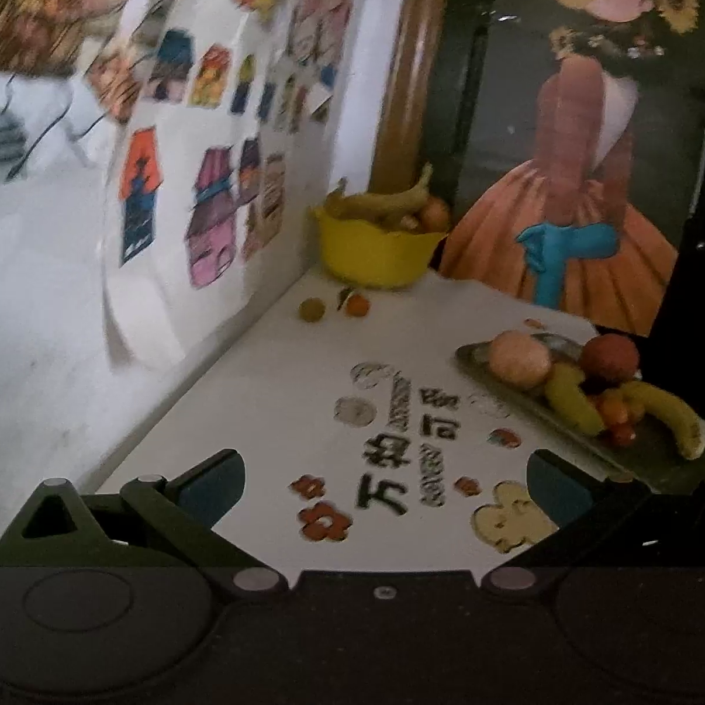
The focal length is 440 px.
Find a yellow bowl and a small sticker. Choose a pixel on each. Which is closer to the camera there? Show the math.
Yellow bowl: pixel (366, 255), depth ≈ 59.3 cm
Small sticker: pixel (352, 410), depth ≈ 35.2 cm
Depths: 35.2 < 59.3
Closer to the camera: small sticker
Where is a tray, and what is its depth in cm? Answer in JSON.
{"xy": [655, 460], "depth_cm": 33.8}
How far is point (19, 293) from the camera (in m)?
0.144
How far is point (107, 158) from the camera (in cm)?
18.1
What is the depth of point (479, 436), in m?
0.351
